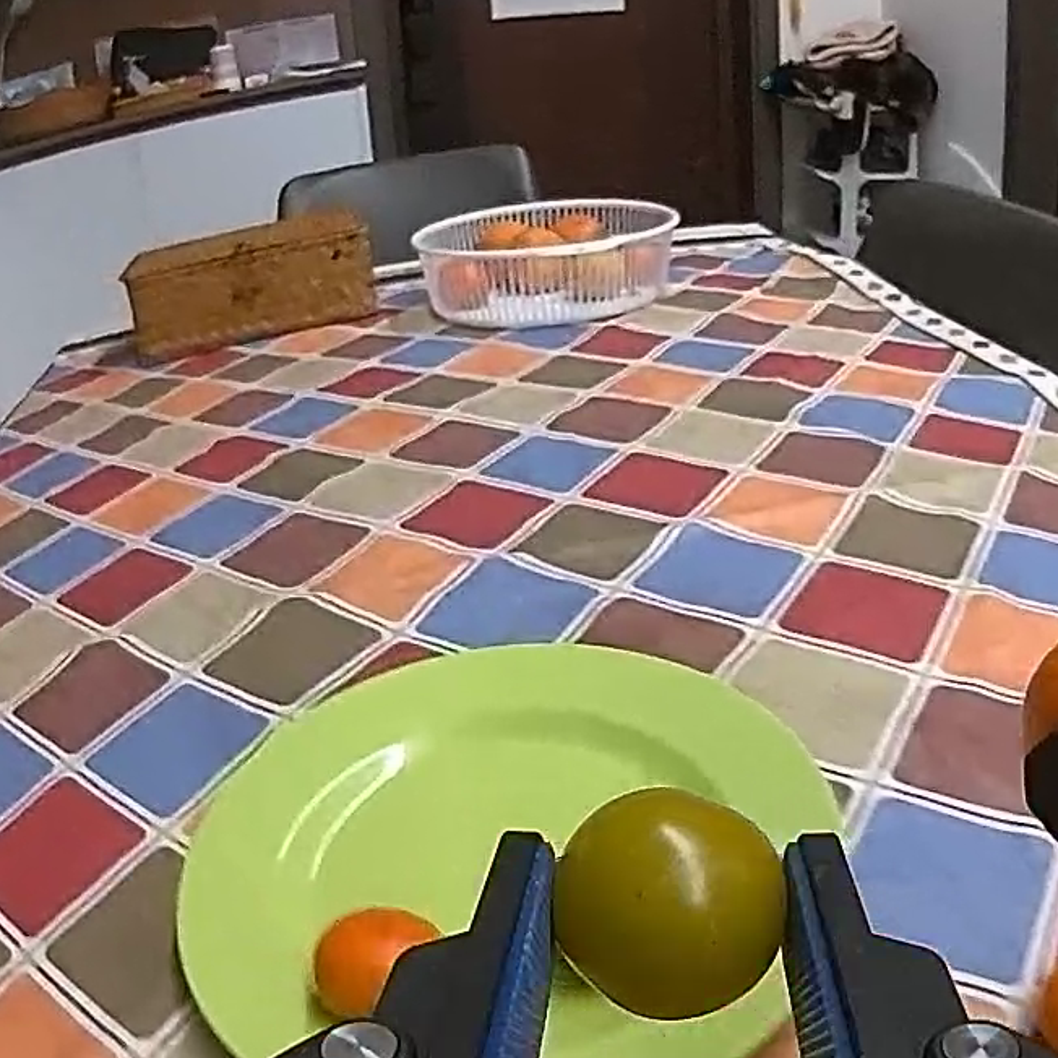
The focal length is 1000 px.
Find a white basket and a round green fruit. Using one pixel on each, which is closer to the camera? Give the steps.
White basket: pixel (550, 262), depth ≈ 82.2 cm
Round green fruit: pixel (672, 903), depth ≈ 10.6 cm
Compare the depths: 10.6 < 82.2
Answer: round green fruit
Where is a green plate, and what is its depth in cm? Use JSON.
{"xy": [437, 789], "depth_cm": 35.6}
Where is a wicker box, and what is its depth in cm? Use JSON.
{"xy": [253, 286], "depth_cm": 88.5}
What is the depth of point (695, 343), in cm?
80.0
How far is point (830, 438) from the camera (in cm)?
62.5
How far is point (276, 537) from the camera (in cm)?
54.3
